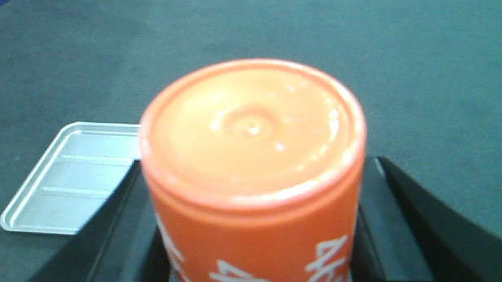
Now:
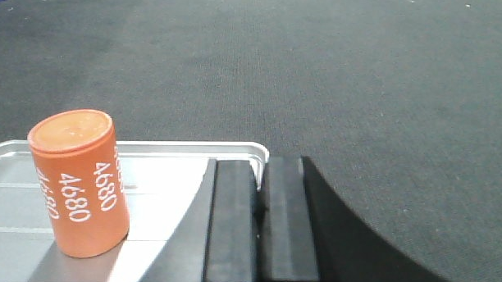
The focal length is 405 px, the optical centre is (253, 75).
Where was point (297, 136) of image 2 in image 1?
hidden
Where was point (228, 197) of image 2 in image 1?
moved
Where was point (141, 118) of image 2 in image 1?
hidden
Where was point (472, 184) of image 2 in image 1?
[416, 169]
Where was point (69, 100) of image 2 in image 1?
[114, 84]
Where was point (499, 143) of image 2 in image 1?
[447, 136]
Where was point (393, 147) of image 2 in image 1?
hidden
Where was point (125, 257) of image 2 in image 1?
hidden
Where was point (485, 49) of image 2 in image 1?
[461, 43]
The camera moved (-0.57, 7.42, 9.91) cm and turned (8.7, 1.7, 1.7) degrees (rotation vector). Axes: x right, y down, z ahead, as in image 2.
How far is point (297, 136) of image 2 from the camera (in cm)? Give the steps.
Match in image 1: hidden, so can't triangulate
Estimated depth ≈ 37.1 cm
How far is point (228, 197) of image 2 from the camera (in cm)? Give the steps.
Match in image 1: it moved, so can't triangulate
Estimated depth ≈ 9.6 cm
